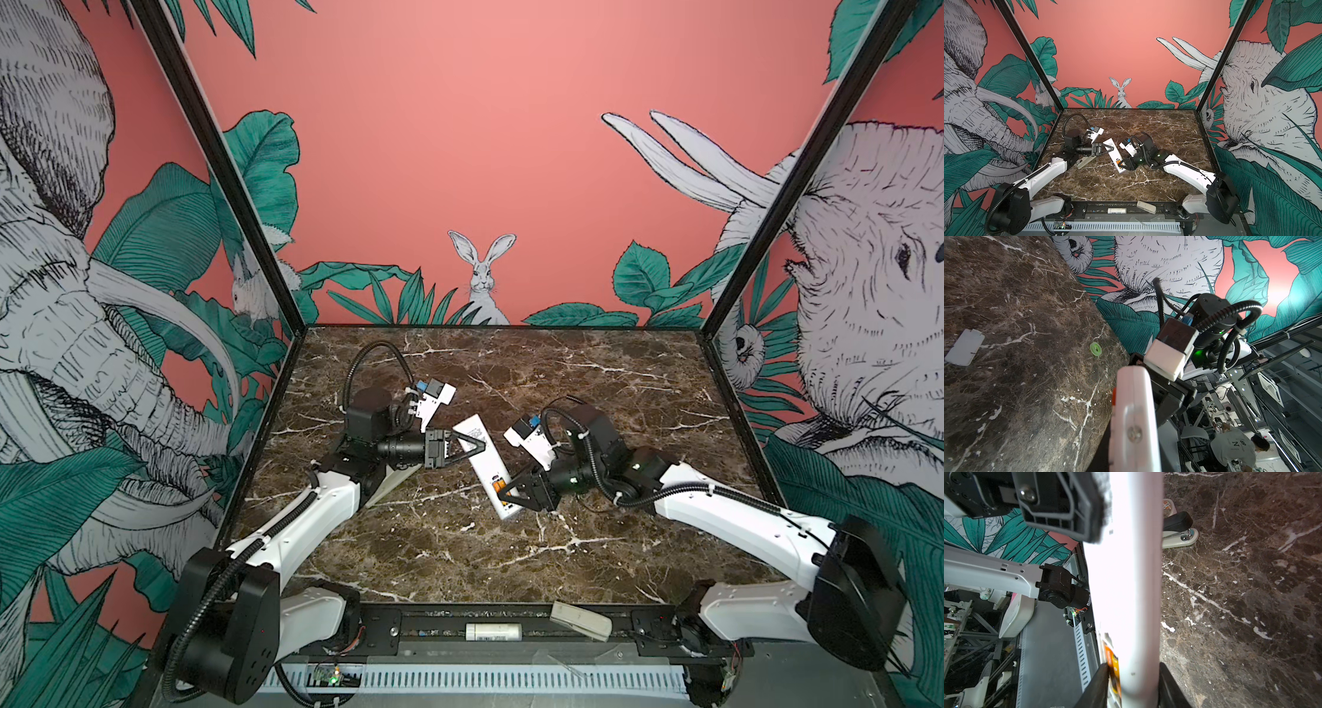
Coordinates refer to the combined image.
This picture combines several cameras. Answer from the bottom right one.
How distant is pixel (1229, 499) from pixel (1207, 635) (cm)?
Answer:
26.1 cm.
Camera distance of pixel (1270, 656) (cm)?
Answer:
17.4 cm.
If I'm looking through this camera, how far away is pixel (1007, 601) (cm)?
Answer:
100.4 cm.
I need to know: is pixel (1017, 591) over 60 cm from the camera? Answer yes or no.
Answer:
No.
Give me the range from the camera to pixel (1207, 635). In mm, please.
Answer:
221 mm.
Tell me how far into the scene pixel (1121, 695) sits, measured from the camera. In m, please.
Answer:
0.073 m.
